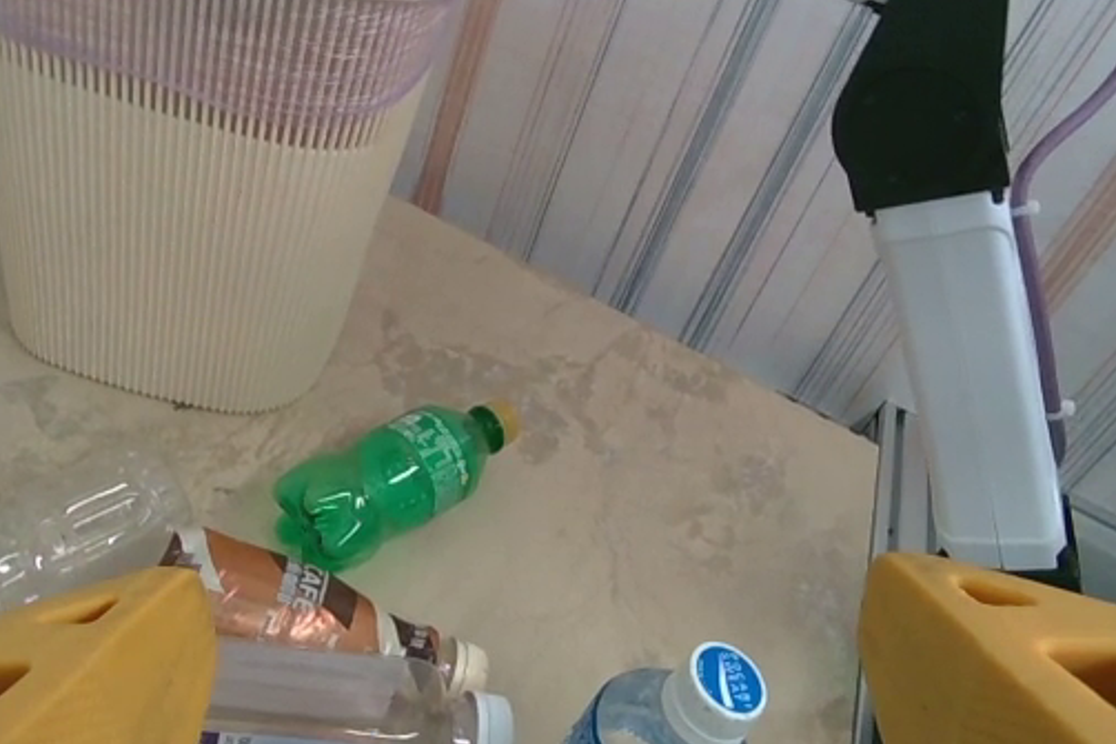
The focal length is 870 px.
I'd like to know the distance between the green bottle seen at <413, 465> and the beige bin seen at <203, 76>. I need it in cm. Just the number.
22.6
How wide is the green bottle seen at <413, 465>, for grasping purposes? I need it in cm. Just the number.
5.5
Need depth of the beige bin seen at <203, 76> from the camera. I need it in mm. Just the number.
397
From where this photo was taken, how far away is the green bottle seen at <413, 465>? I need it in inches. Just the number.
18.5
